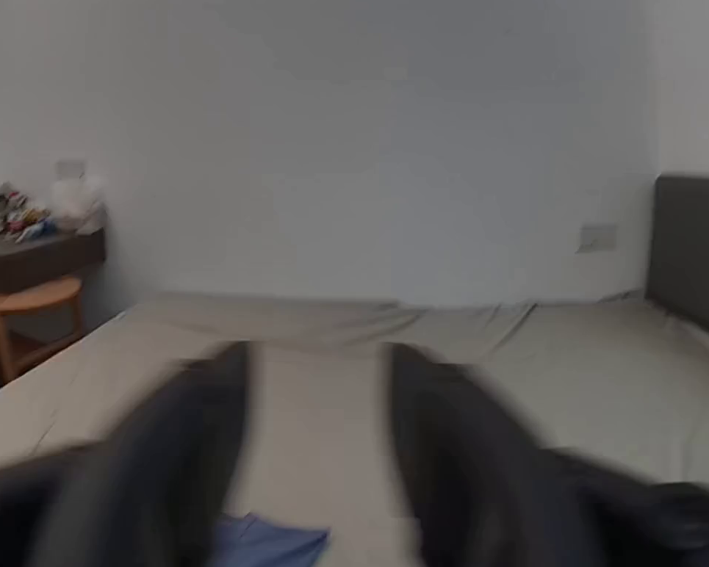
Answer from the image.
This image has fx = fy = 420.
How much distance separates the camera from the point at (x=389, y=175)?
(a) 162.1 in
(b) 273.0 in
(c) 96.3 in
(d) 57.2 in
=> (d)
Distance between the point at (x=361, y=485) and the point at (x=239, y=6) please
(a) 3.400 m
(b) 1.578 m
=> (b)
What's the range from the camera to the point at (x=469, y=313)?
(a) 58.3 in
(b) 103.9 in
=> (a)
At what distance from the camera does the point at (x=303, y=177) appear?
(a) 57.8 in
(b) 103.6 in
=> (a)
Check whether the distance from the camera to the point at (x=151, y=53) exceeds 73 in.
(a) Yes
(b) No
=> (b)
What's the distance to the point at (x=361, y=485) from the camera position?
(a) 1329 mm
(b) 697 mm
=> (b)
